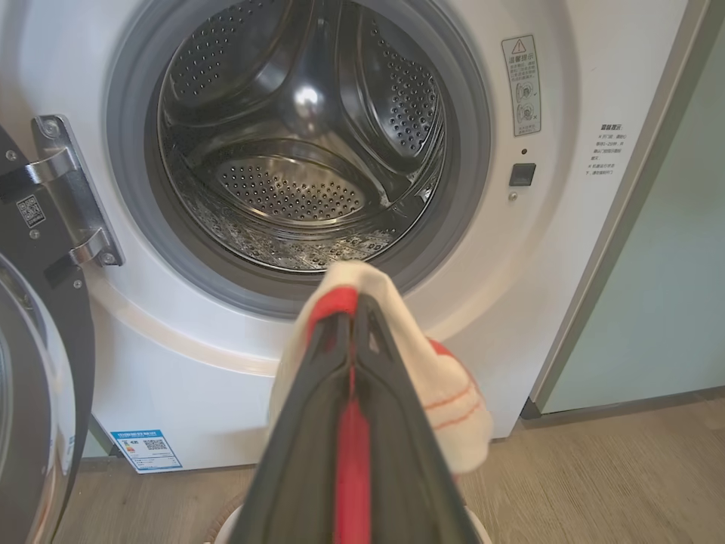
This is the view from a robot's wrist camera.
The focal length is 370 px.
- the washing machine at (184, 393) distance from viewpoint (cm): 47
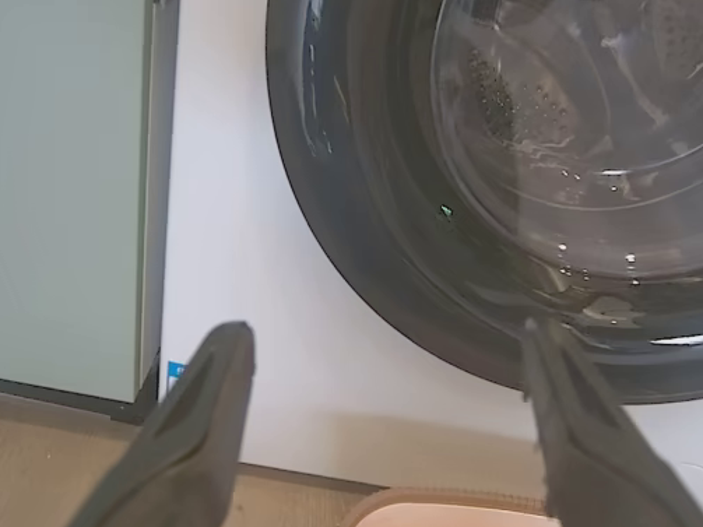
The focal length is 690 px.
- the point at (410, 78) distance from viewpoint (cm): 44
